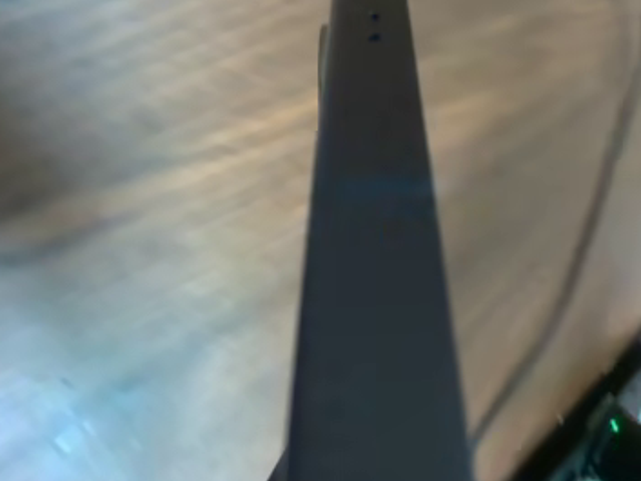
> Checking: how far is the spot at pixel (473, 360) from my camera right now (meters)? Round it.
about 0.38 meters
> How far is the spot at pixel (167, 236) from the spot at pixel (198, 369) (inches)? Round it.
about 2 inches
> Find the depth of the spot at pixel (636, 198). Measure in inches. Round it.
about 19 inches
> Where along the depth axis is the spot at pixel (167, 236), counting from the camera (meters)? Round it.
about 0.22 meters
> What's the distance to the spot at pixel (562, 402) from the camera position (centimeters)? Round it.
about 50 centimeters
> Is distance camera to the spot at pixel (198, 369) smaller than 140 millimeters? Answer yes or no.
no
